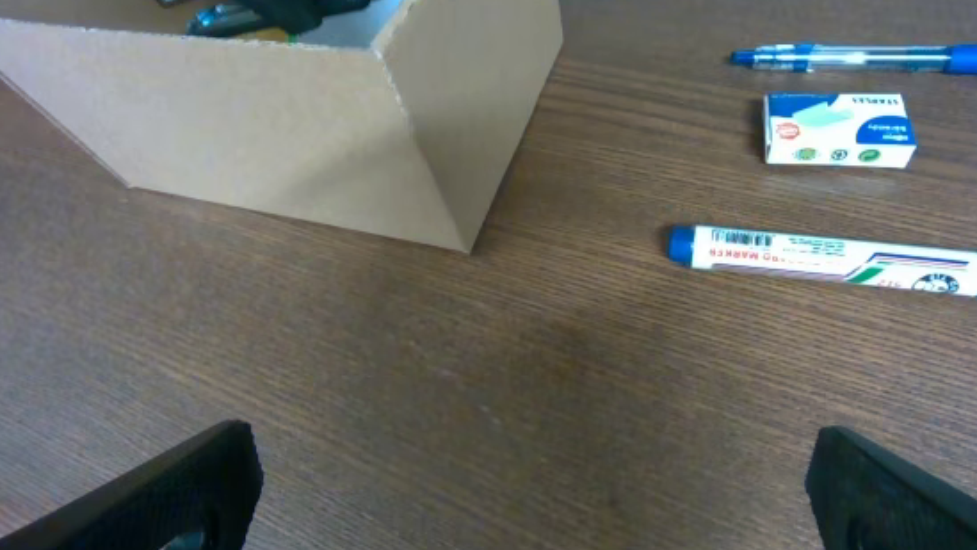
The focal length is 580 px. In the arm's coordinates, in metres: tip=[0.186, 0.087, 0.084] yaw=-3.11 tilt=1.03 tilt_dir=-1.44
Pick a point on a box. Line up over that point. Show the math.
Box: pixel (356, 139)
Where the gripper would land: (585, 530)
Gap right in the picture ≈ -0.066 m
Gap up in the picture ≈ 0.108 m
Picture right, in the arm's axes = (cos(yaw), sin(yaw)) = (cos(-3.11), sin(-3.11)) = (-1.000, -0.032)
Picture up, in the arm's axes = (-sin(yaw), cos(yaw)) = (0.032, -1.000)
Move = gap right · picture right + gap up · picture up = -0.066 · (-1.000, -0.032) + 0.108 · (0.032, -1.000) = (0.069, -0.106) m
Target = tip + move = (0.186, 0.087) + (0.069, -0.106) = (0.255, -0.019) m
Distance to move = √(0.069² + (-0.106)²) = 0.126 m
Lined up before the move (within 0.02 m)? 0.126 ≥ 0.02, so no
